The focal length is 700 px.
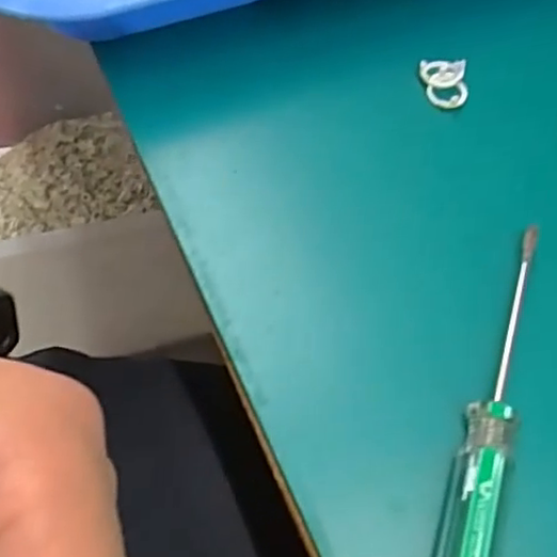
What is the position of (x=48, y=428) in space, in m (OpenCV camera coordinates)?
(-0.036, 0.023, 0.112)

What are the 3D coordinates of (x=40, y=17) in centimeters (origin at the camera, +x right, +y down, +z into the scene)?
(-7.6, -8.3, 22.1)

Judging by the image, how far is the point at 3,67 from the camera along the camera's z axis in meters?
1.02

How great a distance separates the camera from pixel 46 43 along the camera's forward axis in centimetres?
97.9

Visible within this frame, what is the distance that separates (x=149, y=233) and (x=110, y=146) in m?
0.44

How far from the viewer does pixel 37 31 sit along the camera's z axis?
96.4 cm

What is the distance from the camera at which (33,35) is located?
3.190ft

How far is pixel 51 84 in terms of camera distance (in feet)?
3.43

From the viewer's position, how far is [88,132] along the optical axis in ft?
3.40

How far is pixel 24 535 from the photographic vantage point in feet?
0.34

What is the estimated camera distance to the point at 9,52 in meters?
1.00

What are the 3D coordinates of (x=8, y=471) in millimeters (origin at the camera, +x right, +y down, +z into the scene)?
(-40, 28, 106)

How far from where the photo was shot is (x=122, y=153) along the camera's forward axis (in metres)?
1.01
